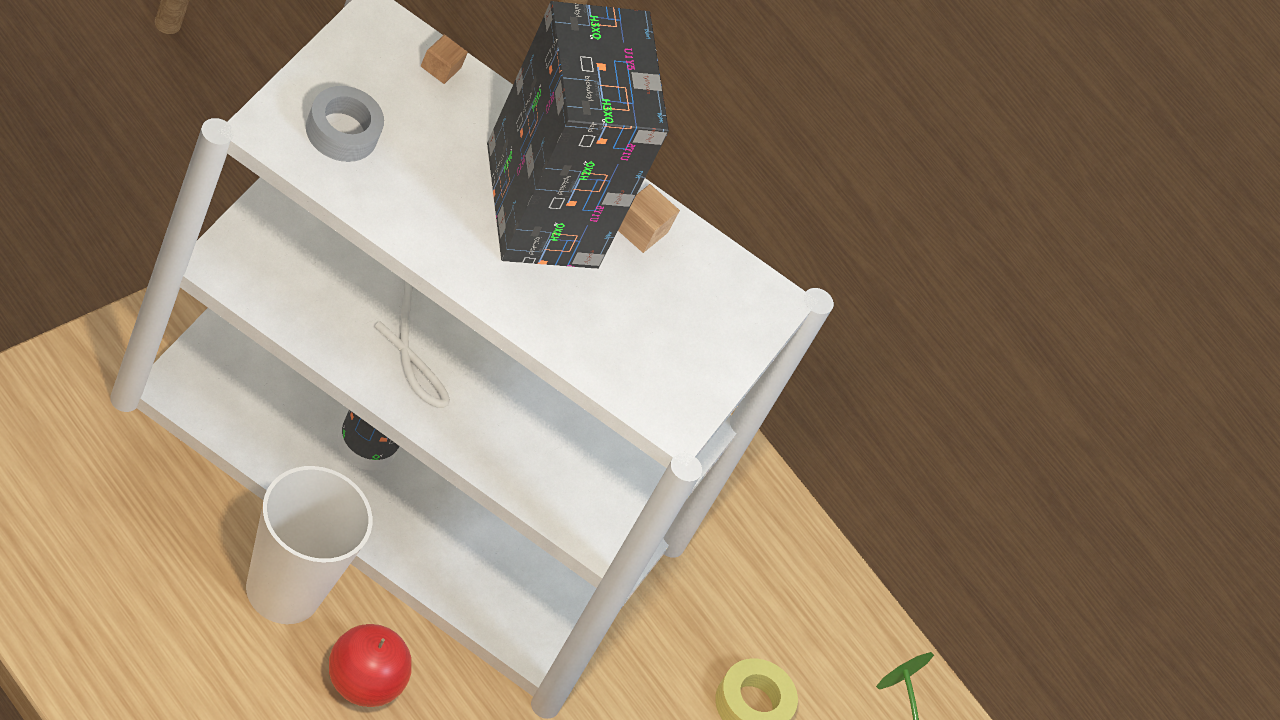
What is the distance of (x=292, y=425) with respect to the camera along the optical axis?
2.656m

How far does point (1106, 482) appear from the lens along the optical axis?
3781 mm

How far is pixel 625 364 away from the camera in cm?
237.4

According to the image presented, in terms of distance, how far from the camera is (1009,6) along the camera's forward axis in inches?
162.88

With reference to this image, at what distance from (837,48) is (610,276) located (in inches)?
64.90

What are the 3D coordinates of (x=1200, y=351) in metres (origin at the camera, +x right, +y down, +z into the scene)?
(0.622, -0.009, 3.927)

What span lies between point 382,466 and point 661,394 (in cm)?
35.8

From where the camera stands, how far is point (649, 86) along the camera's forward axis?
7.561 feet

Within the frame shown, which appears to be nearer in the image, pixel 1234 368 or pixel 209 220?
pixel 209 220

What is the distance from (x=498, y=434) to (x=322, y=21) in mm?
1382

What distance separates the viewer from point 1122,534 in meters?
3.748

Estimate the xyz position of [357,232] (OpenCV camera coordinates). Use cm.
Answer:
(-18.9, -8.5, 236.8)

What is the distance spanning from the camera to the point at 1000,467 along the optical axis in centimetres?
374.8

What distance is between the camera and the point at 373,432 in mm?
2614

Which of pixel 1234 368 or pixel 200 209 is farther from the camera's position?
pixel 1234 368

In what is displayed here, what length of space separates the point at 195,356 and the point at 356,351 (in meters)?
0.202

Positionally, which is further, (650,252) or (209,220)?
(209,220)
